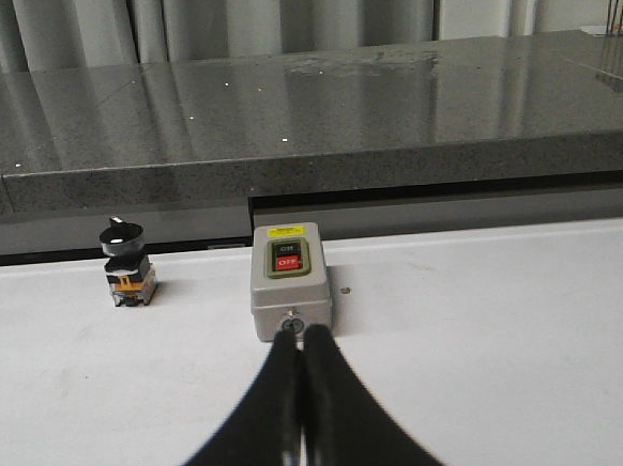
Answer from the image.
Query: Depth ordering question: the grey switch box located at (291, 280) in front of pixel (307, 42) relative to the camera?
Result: yes
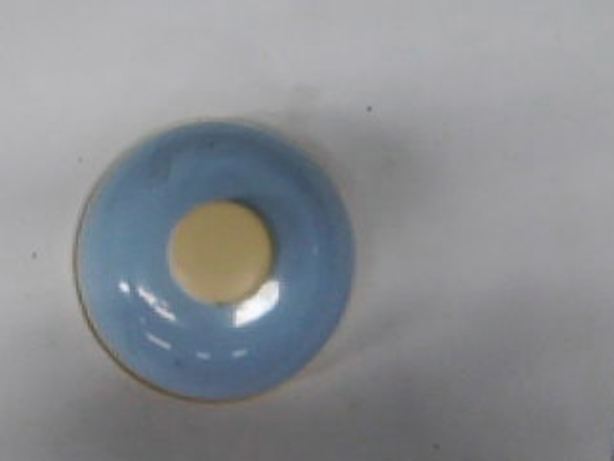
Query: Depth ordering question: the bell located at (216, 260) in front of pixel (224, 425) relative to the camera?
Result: yes
